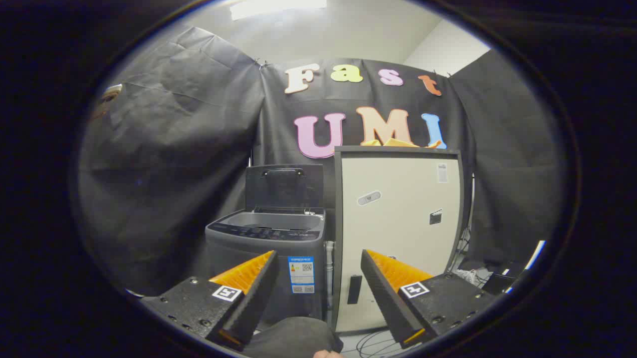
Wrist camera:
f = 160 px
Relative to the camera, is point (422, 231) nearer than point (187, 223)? yes
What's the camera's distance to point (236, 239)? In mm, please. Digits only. 371
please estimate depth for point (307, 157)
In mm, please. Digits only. 933
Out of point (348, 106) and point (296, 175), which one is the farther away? point (348, 106)
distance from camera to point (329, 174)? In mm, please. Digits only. 911
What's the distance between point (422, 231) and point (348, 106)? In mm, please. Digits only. 855
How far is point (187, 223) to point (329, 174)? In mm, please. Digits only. 769
